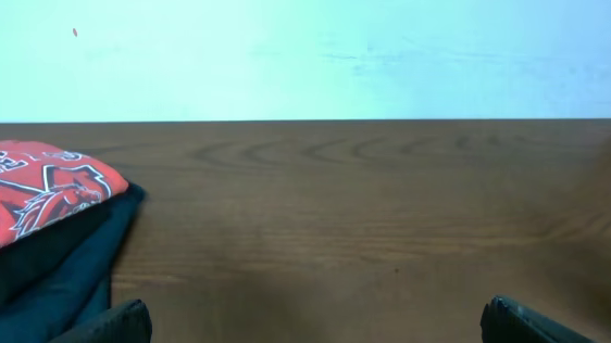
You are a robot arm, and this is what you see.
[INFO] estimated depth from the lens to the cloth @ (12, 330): 330 mm.
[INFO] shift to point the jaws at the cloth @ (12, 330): 288 mm left and 191 mm down.
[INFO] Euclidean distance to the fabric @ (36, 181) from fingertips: 407 mm.
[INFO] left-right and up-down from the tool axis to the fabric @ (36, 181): 298 mm left and 81 mm down.
